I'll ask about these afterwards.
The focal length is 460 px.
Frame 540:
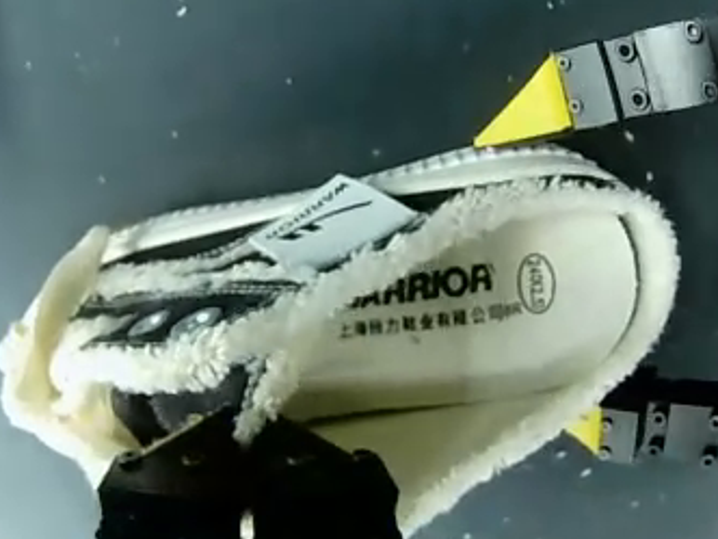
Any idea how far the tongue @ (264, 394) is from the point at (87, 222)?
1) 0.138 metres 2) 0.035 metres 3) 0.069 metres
1

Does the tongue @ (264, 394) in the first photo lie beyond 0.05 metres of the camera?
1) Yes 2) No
1

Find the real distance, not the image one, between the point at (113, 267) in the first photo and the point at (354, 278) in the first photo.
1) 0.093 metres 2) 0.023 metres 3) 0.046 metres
1

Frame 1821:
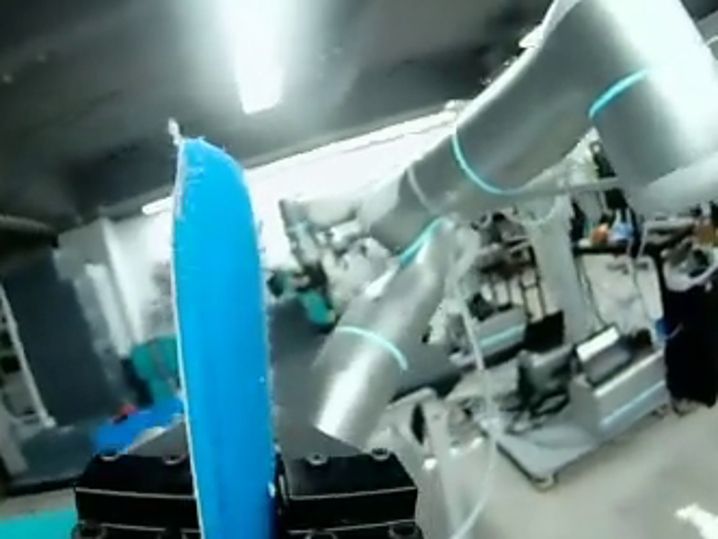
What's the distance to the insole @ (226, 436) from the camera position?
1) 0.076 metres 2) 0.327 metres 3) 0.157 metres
1

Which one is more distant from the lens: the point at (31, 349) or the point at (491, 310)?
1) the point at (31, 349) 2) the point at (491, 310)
2

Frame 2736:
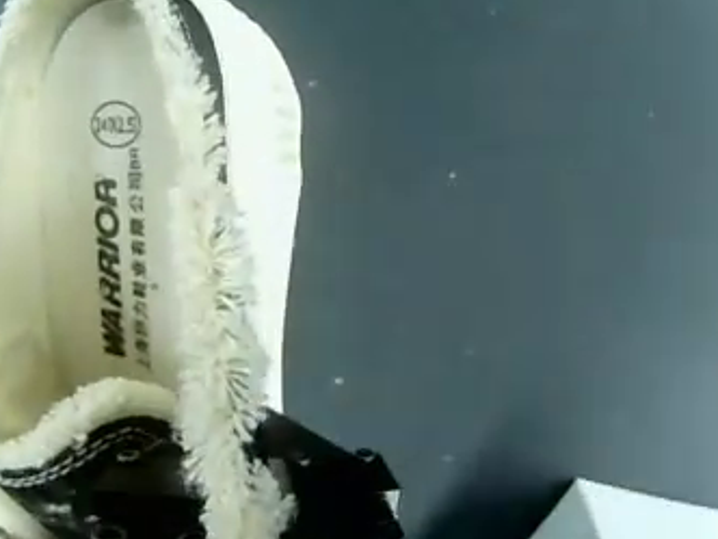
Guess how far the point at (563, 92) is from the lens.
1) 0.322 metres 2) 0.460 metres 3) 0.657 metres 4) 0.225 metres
4

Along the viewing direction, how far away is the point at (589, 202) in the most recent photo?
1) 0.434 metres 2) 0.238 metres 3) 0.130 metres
2

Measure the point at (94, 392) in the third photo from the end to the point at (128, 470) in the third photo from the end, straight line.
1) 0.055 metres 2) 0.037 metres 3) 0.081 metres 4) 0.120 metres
1

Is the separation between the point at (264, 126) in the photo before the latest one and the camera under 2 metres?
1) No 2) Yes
1

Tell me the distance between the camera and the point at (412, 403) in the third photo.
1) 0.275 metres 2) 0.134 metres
1

